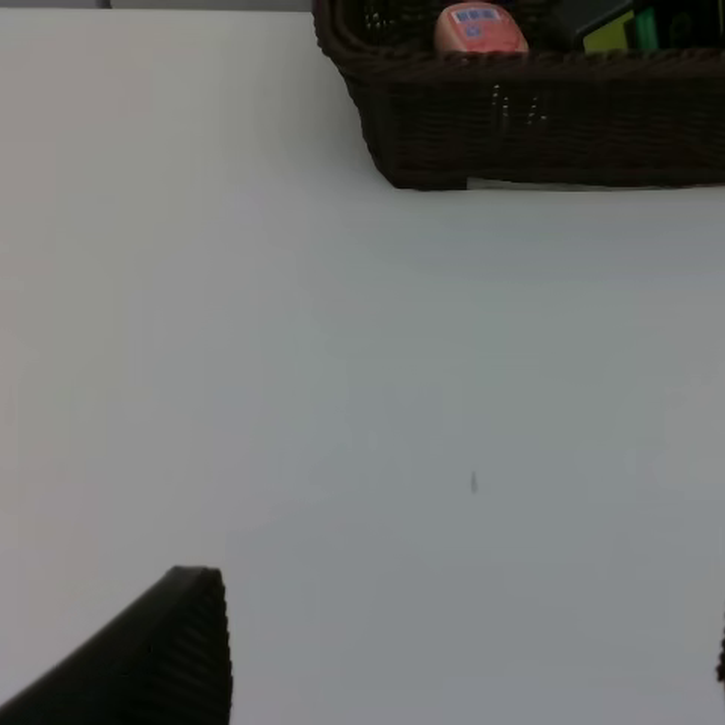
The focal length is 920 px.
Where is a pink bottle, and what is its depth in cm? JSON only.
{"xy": [467, 26], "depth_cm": 55.9}
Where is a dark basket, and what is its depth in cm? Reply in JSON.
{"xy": [538, 117], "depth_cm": 50.1}
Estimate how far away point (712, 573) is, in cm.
41.2
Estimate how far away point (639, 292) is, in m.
0.510
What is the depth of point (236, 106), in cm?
58.4
